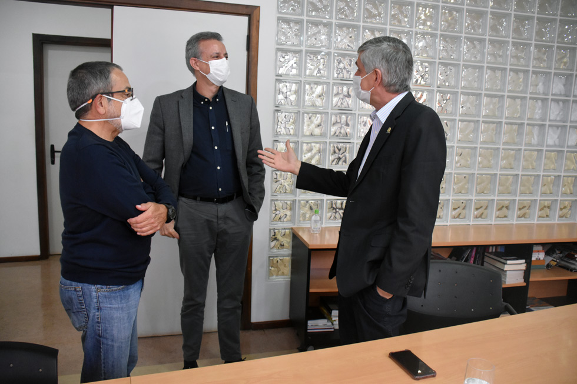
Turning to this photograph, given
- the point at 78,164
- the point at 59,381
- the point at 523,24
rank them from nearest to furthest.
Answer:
the point at 78,164
the point at 59,381
the point at 523,24

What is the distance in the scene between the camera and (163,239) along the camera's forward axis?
278 cm

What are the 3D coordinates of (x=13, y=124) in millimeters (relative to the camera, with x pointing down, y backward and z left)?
(-671, -3945, 2746)

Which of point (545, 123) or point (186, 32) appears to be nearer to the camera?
point (186, 32)

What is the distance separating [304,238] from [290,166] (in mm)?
800

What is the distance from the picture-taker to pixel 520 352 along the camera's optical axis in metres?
1.23

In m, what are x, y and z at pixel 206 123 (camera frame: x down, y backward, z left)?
(-0.40, -2.29, 0.47)

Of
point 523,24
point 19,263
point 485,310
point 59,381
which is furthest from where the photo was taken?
point 19,263

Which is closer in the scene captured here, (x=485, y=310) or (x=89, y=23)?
(x=485, y=310)

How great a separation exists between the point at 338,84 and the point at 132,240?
1976 millimetres

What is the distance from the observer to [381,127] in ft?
5.25

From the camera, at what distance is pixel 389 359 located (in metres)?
1.16

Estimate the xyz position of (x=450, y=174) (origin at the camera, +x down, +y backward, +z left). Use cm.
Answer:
(-14, -321, -131)

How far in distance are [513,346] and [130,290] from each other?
4.48 ft

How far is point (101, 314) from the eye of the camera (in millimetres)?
1447

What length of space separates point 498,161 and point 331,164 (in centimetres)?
144

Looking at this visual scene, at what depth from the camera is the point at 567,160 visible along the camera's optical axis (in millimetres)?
3416

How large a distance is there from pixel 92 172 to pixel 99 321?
1.81ft

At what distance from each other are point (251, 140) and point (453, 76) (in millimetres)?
1798

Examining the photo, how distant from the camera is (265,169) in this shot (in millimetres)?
2711

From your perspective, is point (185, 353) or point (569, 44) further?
point (569, 44)

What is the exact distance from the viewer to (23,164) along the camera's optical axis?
13.2ft

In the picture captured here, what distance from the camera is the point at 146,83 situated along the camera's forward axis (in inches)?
104
